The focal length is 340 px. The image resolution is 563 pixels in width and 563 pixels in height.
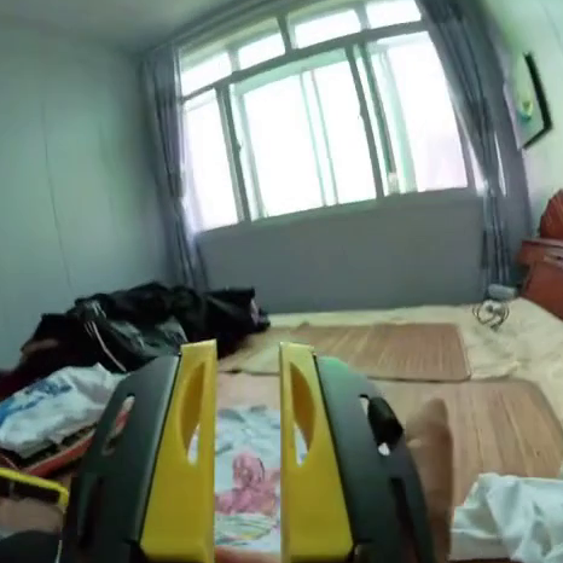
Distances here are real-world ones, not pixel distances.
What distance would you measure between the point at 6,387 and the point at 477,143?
3015 millimetres

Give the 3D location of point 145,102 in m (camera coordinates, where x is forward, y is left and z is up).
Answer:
(3.238, 1.354, 1.958)

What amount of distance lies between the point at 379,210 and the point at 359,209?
15.8cm

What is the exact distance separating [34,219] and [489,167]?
10.637 ft

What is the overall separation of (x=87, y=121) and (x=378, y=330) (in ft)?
9.727

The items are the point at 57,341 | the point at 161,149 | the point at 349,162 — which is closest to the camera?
the point at 57,341

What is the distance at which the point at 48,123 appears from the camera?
2.294 meters

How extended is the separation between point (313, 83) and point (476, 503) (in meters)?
3.114

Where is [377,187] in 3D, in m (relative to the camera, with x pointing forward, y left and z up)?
(2.561, -0.729, 0.733)

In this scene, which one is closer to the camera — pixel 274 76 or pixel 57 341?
pixel 57 341

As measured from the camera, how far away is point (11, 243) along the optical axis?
199.2cm

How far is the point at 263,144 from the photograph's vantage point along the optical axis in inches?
118.32

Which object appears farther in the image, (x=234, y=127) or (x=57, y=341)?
(x=234, y=127)

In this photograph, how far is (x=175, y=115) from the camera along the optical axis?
10.396 feet

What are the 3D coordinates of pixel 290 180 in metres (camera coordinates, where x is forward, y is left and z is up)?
(2.920, -0.084, 0.872)

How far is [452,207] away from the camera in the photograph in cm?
228.4

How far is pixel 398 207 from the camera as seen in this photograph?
2465 millimetres

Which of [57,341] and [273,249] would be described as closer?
[57,341]

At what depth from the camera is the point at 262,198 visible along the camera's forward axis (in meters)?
3.062

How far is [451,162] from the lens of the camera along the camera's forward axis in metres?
2.325

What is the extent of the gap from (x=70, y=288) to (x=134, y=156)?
4.857 feet

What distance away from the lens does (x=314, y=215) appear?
2764 mm

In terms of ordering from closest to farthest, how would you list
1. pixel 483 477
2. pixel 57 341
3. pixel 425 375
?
1. pixel 483 477
2. pixel 425 375
3. pixel 57 341
